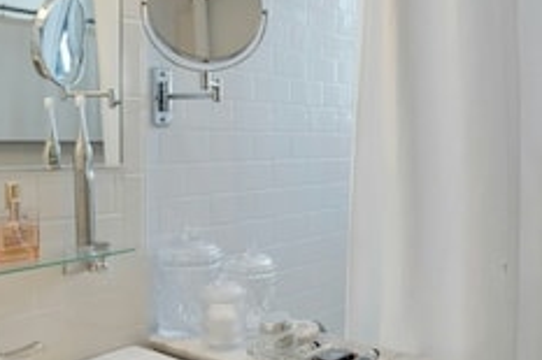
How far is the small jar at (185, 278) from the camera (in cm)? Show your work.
Edge pixels: (195, 233), (170, 337)
True span ≈ 24.6 cm
Apparent span = √((195 − 170)² + (337 − 233)²) = 107 px
Focal length ≈ 590 px
Distance from the camera = focal length × true span ÷ apparent span = 590 × 24.6 ÷ 107 = 135.6 cm
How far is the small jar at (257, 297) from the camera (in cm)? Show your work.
Edge pixels: (232, 255), (259, 328)
True span ≈ 18.6 cm
Apparent span = √((259 − 232)² + (328 − 255)²) = 78 px
Distance from the camera = focal length × true span ÷ apparent span = 590 × 18.6 ÷ 78 = 140.7 cm
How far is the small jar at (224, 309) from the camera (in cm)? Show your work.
Edge pixels: (225, 278), (222, 349)
True span ≈ 14.5 cm
Apparent span = √((225 − 222)² + (349 − 278)²) = 71 px
Distance from the camera = focal length × true span ÷ apparent span = 590 × 14.5 ÷ 71 = 120.5 cm
